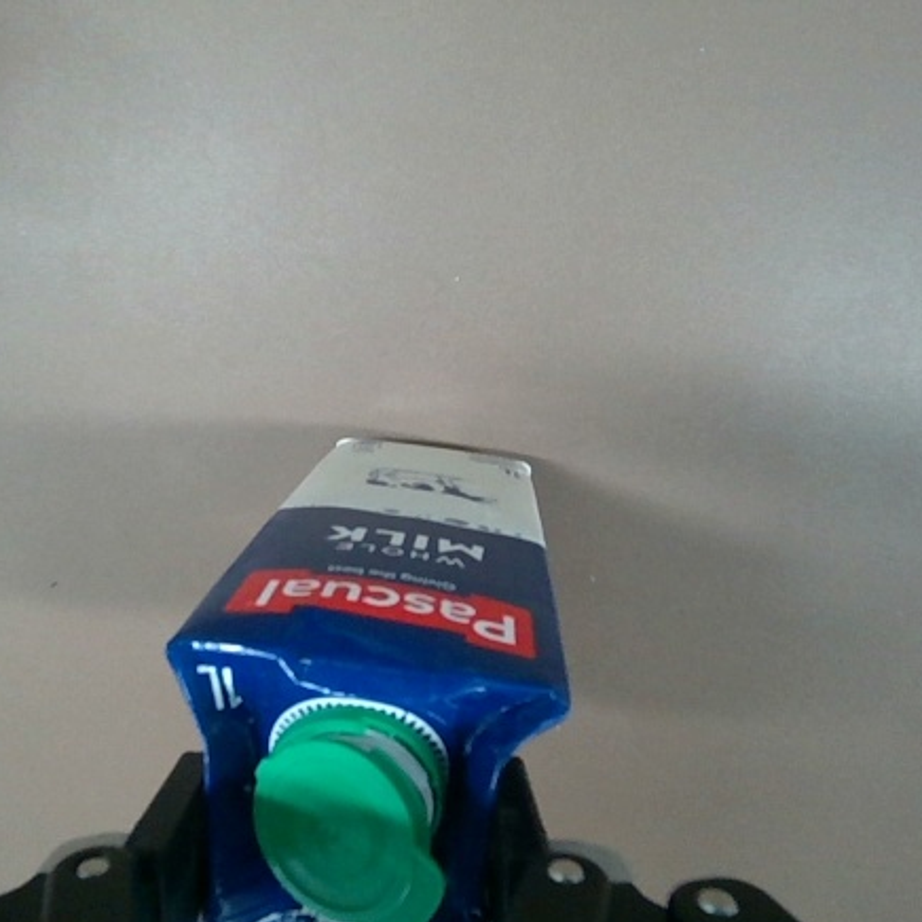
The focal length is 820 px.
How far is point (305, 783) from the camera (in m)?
0.13
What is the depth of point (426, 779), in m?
0.13
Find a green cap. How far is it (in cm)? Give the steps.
Position in the image: (349, 783)
Opposite edges: (347, 920), (351, 706)
Span in pixels = √((351 − 347)² + (920 − 706)²) = 214 px
Actual span ≈ 3.4 cm
Depth = focal length × actual span / span in pixels = 820 × 3.4 / 214 = 13.0 cm
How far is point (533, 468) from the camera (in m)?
0.35
